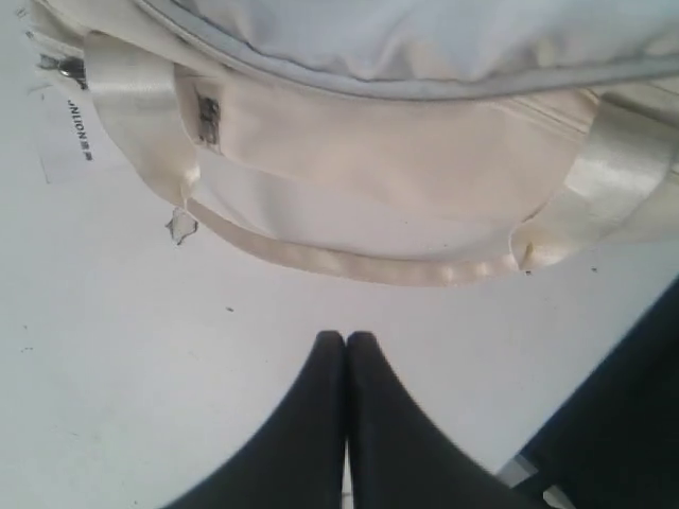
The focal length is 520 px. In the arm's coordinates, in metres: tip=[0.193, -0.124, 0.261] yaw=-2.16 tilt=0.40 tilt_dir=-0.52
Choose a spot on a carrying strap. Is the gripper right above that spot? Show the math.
Carrying strap: at (350, 264)
Spot straight below the gripper: (348, 290)
Error right in the picture ~ 0.002 m
Error up in the picture ~ 0.019 m
Picture right, in the arm's axes = (cos(yaw), sin(yaw)) = (cos(-2.16), sin(-2.16)) = (-0.556, -0.831)
Picture up, in the arm's axes = (-sin(yaw), cos(yaw)) = (0.831, -0.556)
Move = error right * picture right + error up * picture up = 0.002 * (-0.556, -0.831) + 0.019 * (0.831, -0.556) = (0.015, -0.012) m
Target = tip + move = (0.193, -0.124) + (0.015, -0.012) = (0.208, -0.136) m
Distance to move = sqrt(0.015**2 + (-0.012)**2) = 0.019 m
Lined up (within 0.02 m)? 0.019 < 0.02, so yes
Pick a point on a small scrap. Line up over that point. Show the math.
Small scrap: at (181, 226)
Spot straight below the gripper: (348, 290)
Error right in the picture ~ -0.119 m
Error up in the picture ~ 0.045 m
Picture right, in the arm's axes = (cos(yaw), sin(yaw)) = (cos(-2.16), sin(-2.16)) = (-0.556, -0.831)
Picture up, in the arm's axes = (-sin(yaw), cos(yaw)) = (0.831, -0.556)
Move = error right * picture right + error up * picture up = -0.119 * (-0.556, -0.831) + 0.045 * (0.831, -0.556) = (0.104, 0.074) m
Target = tip + move = (0.193, -0.124) + (0.104, 0.074) = (0.297, -0.050) m
Distance to move = sqrt(0.104**2 + 0.074**2) = 0.128 m
Lined up before moving (within 0.02 m)? 0.128 >= 0.02, so no
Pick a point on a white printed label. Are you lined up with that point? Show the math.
White printed label: at (73, 134)
Spot straight below the gripper: (348, 290)
Error right in the picture ~ -0.198 m
Error up in the picture ~ 0.112 m
Picture right, in the arm's axes = (cos(yaw), sin(yaw)) = (cos(-2.16), sin(-2.16)) = (-0.556, -0.831)
Picture up, in the arm's axes = (-sin(yaw), cos(yaw)) = (0.831, -0.556)
Move = error right * picture right + error up * picture up = -0.198 * (-0.556, -0.831) + 0.112 * (0.831, -0.556) = (0.203, 0.102) m
Target = tip + move = (0.193, -0.124) + (0.203, 0.102) = (0.396, -0.022) m
Distance to move = sqrt(0.203**2 + 0.102**2) = 0.227 m
Lined up (within 0.02 m)? 0.227 >= 0.02, so no
